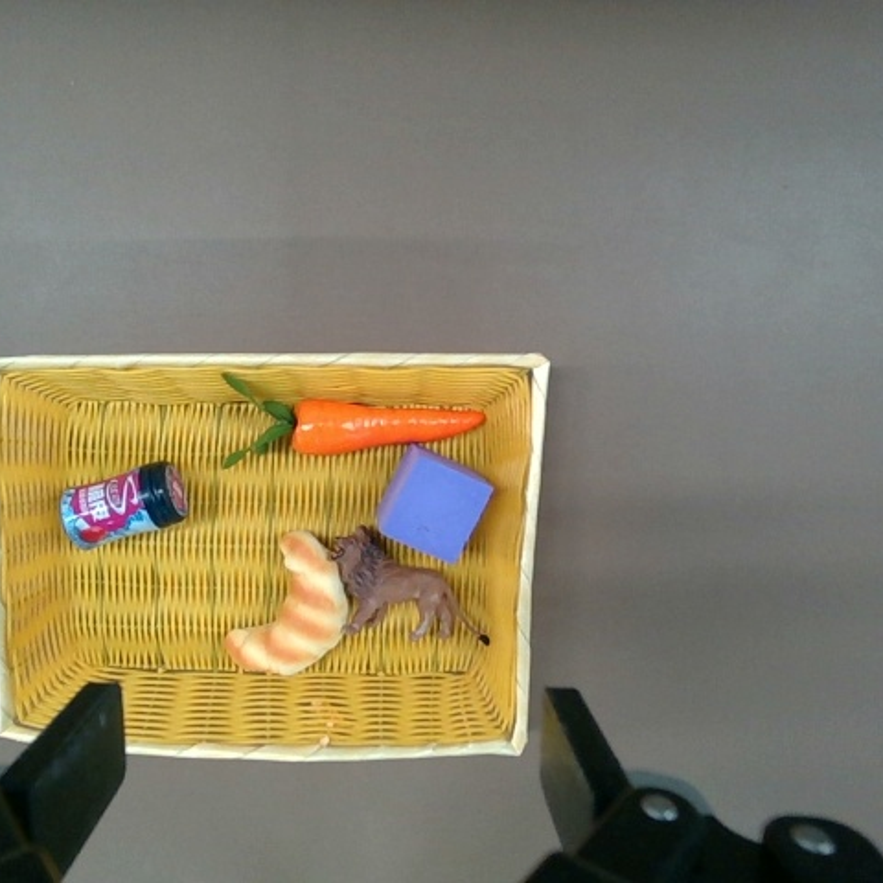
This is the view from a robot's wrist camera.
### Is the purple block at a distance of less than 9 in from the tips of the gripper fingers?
no

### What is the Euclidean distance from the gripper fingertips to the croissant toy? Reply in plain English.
Around 15.1 in, I'd say.

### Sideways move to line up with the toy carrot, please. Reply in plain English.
About 1.3 in left, I think.

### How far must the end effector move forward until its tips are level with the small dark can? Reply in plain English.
It's 13.4 in.

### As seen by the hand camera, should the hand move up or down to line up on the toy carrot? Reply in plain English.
It's up.

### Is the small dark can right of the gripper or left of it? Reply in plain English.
Left for the small dark can.

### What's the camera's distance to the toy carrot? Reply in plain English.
20.2 in or so.

